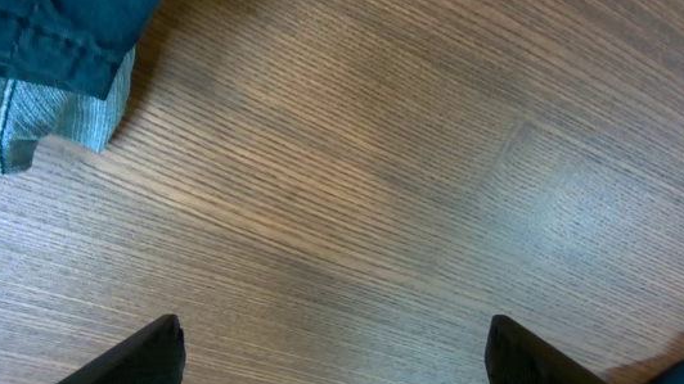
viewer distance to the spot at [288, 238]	7.3 in
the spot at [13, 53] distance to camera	3.7 in
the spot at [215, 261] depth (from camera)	7.3 in
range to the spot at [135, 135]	6.3 in
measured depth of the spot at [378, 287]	8.0 in
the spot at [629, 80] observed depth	7.3 in
